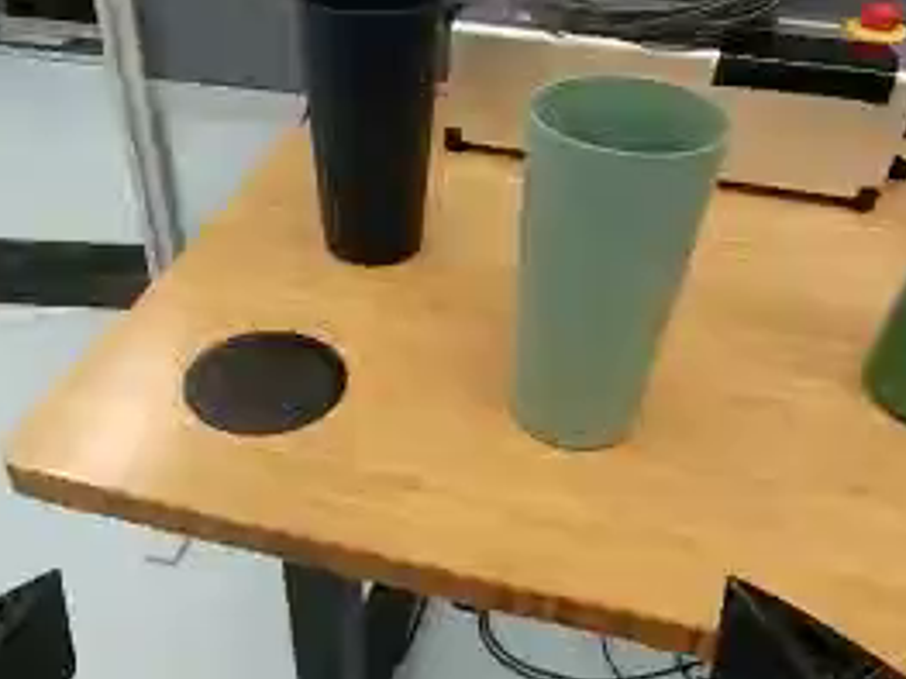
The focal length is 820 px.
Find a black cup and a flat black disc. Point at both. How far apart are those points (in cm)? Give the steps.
Black cup: at (377, 118), depth: about 49.3 cm
Flat black disc: at (266, 387), depth: about 46.7 cm
Difference in the image plane: about 17.4 cm
Depth difference = 49.3 - 46.7 = 2.6 cm
Distance = sqrt(difference in the image plane^2 + depth difference^2) = sqrt(17.4^2 + 2.6^2) = 17.6 cm
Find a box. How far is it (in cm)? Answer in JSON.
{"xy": [484, 80], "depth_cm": 66.6}
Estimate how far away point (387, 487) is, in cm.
41.1
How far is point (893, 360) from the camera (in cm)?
44.5
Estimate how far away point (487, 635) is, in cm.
114.5
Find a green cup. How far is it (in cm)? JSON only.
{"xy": [604, 277], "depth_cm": 35.7}
